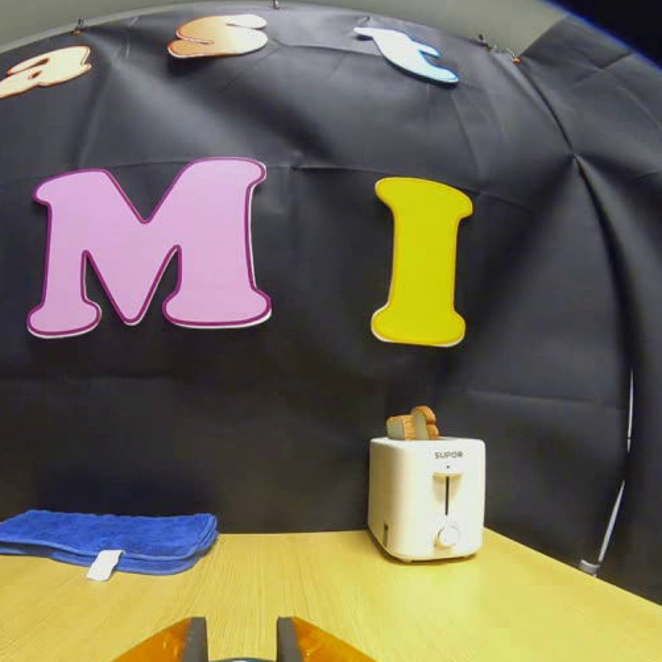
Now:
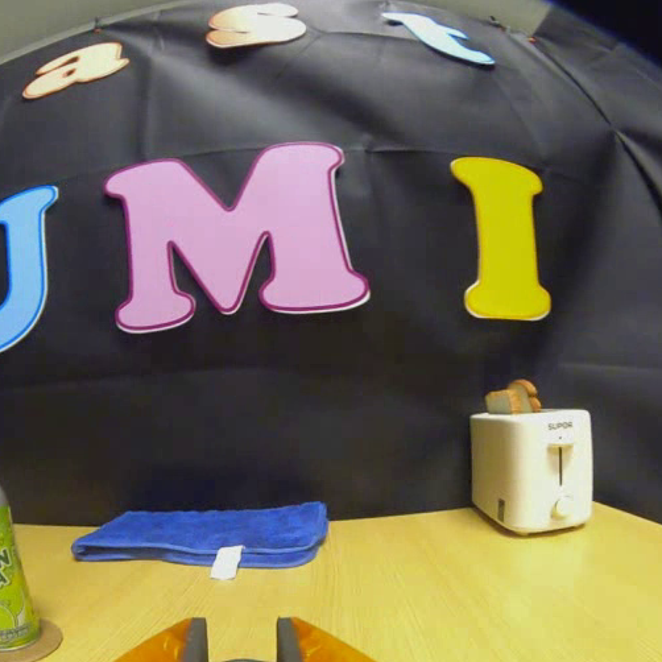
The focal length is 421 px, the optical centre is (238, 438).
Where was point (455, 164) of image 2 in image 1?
[381, 184]
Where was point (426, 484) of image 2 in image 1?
[322, 503]
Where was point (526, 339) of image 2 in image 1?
[436, 365]
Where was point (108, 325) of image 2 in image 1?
[21, 327]
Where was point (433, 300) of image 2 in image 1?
[339, 320]
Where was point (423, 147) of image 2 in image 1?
[353, 165]
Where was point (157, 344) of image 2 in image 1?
[64, 350]
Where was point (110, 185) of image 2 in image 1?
[39, 192]
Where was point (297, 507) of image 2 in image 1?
[188, 517]
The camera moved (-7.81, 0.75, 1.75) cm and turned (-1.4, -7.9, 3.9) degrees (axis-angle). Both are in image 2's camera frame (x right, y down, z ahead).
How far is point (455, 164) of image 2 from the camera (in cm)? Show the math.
Match in image 1: (381, 184)
Lens distortion: too large to triangulate
Estimated depth ≈ 47.5 cm
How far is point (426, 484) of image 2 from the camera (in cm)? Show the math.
Match in image 1: (322, 503)
Lens distortion: too large to triangulate
Estimated depth ≈ 67.2 cm
